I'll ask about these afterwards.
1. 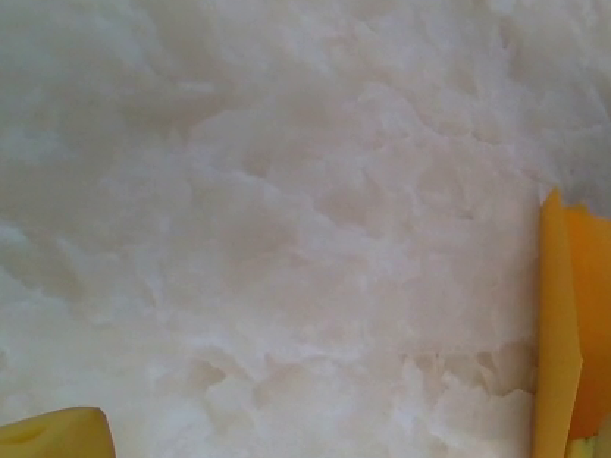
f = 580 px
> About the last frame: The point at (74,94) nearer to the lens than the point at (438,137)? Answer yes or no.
Yes
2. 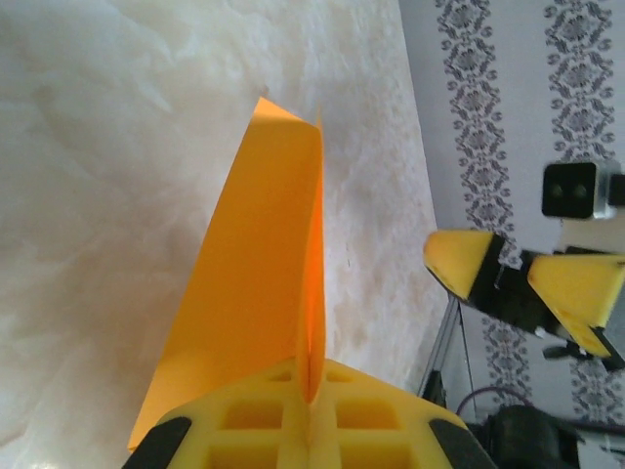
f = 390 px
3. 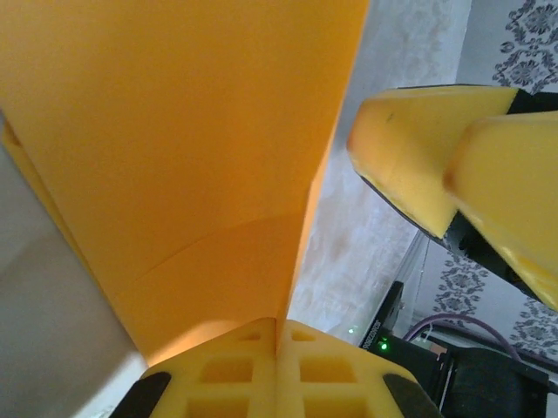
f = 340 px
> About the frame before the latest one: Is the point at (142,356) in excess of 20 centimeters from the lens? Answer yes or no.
No
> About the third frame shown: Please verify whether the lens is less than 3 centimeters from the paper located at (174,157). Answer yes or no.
No
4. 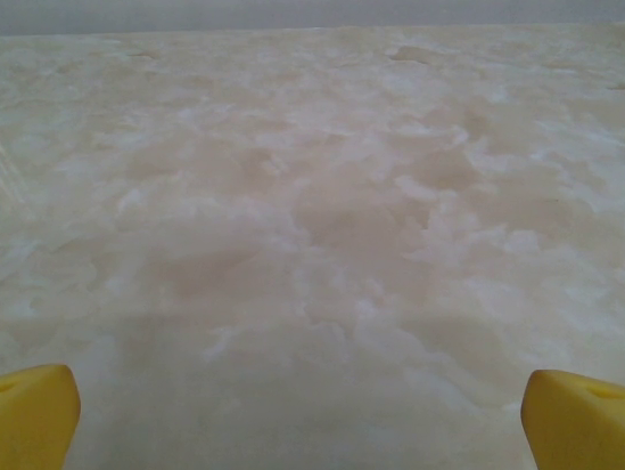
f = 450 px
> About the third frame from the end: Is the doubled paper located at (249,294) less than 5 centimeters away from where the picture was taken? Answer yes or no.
No
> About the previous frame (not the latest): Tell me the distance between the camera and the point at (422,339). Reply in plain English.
Maybe 62.7 centimeters.
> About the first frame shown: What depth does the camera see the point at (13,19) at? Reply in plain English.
The point at (13,19) sits about 20.1 centimeters away.
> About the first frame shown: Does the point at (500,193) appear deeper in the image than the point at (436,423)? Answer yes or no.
Yes
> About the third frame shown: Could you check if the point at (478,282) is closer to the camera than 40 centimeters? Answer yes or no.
No
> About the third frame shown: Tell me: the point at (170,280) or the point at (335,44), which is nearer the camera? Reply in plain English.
That would be the point at (170,280).
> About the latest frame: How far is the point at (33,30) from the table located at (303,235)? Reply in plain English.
approx 35.6 centimeters
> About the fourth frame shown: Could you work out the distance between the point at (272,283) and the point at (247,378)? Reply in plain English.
About 4.7 centimeters.
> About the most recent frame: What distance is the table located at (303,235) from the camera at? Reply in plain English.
22.6 centimeters.
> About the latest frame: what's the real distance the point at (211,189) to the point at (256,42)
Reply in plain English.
It comes to 18.6 centimeters.
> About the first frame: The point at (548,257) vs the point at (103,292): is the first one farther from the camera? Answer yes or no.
Yes
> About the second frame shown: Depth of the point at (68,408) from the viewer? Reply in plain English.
It's about 13.1 centimeters away.
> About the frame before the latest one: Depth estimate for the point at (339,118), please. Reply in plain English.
16.0 centimeters from the camera.
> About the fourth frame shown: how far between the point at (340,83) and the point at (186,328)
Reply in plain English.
Looks like 21.7 centimeters.
